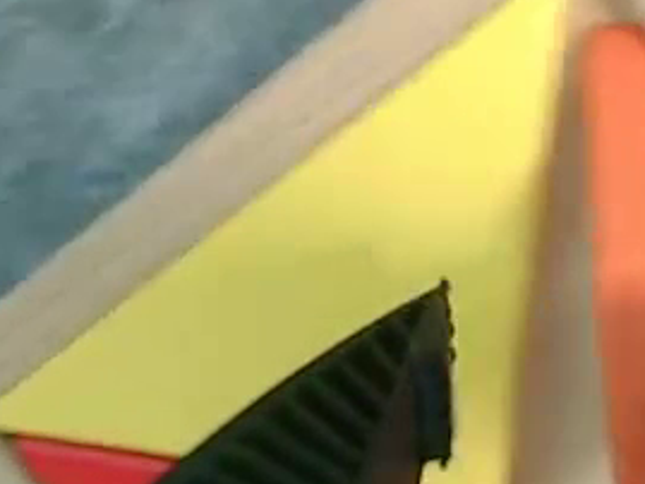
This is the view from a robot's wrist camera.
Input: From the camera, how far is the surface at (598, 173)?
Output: Around 13.0 cm
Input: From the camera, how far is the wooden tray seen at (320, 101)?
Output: Around 13.6 cm
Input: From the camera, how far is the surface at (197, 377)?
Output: Around 14.7 cm
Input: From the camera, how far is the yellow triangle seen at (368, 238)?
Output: Around 13.8 cm
